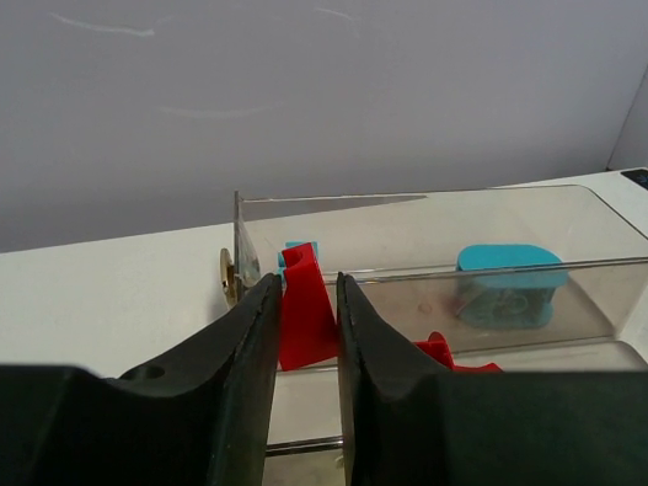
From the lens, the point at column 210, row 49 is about 33.1 centimeters away.
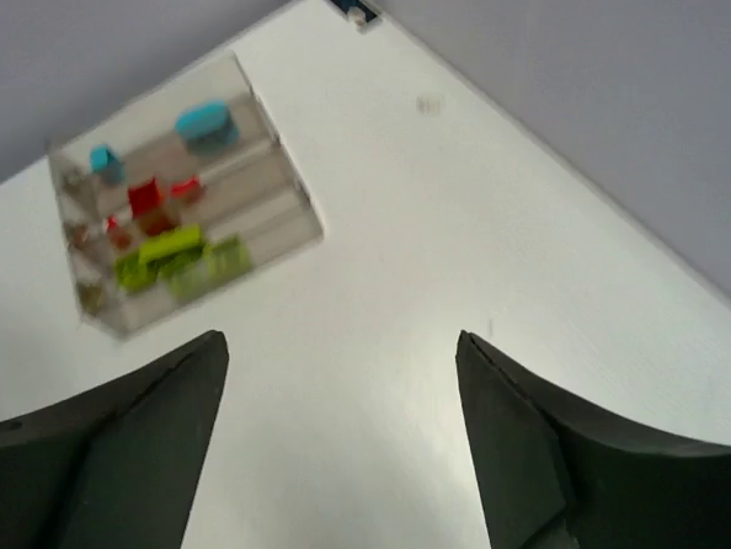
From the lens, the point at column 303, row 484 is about 38.9 centimeters away.
